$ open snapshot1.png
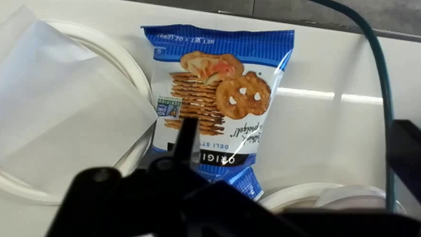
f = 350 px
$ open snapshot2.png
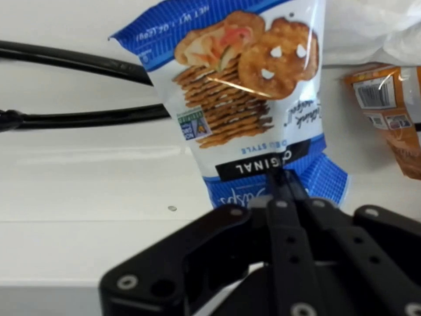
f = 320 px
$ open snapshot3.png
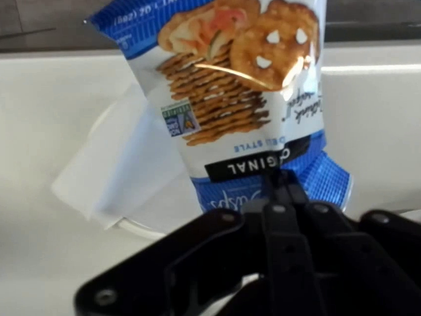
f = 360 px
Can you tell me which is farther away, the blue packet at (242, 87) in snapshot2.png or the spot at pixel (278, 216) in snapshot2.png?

The blue packet at (242, 87) in snapshot2.png

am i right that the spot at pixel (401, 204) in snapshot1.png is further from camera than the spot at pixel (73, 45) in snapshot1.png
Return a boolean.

True

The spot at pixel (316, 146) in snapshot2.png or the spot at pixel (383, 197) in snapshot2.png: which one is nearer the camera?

The spot at pixel (316, 146) in snapshot2.png

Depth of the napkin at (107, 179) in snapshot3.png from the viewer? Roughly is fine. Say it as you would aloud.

Thirty centimetres

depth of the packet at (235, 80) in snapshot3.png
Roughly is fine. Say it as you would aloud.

Fourteen centimetres

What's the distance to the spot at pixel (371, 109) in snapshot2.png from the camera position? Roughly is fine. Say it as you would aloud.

Thirty-one centimetres

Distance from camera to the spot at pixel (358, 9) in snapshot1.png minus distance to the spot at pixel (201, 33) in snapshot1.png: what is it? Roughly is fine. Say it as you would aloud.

Ninety-one centimetres

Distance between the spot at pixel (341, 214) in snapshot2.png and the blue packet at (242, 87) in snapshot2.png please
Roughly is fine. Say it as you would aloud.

Seven centimetres

